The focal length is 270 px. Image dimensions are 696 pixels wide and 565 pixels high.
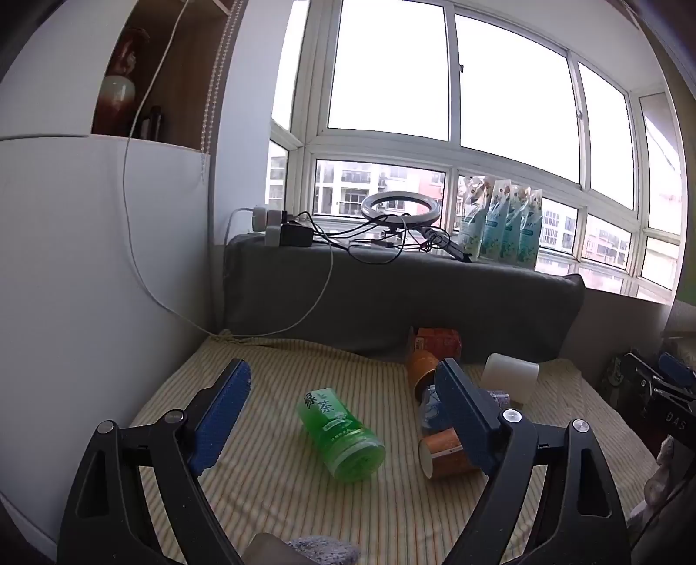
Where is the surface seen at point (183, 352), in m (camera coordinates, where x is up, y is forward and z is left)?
(-0.127, 0.463, 0.323)

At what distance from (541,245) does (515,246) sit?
0.84 metres

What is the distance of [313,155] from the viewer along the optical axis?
45.31 inches

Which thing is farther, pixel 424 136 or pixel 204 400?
pixel 424 136

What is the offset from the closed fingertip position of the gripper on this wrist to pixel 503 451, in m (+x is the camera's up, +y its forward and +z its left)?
(-0.012, -0.074, -0.046)

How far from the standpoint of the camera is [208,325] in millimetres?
552

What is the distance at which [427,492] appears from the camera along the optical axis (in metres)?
0.23

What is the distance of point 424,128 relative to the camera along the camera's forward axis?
1079 mm

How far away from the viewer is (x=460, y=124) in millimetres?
1039

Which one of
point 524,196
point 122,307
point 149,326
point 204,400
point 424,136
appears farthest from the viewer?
point 424,136

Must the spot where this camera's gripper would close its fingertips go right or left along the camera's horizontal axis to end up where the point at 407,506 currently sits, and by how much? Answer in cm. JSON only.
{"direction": "right", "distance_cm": 6.8}

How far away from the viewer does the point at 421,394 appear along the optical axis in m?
0.36

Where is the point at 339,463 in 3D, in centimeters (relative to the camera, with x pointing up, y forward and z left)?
(-17.2, 22.5, 0.4)

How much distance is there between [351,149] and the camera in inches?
44.12

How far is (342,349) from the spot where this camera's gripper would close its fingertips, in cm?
41.1

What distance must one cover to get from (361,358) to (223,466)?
331mm

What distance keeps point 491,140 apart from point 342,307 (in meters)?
1.23

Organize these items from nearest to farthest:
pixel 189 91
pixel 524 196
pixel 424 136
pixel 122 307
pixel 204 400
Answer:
pixel 204 400 → pixel 122 307 → pixel 189 91 → pixel 524 196 → pixel 424 136

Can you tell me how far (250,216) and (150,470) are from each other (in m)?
0.60

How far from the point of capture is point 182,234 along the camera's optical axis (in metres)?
0.43

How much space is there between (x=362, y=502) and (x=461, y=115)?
148.1 cm

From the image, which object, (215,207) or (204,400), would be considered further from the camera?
(215,207)

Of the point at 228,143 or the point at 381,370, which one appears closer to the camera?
the point at 381,370

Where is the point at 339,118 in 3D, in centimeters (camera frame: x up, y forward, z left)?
(82.1, 110.3, 1.9)

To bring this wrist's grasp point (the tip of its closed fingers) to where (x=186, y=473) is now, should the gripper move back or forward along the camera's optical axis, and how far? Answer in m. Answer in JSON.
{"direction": "back", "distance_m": 0.083}

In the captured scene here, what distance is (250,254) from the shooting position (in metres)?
0.52

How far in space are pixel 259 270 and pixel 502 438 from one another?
1.690 ft
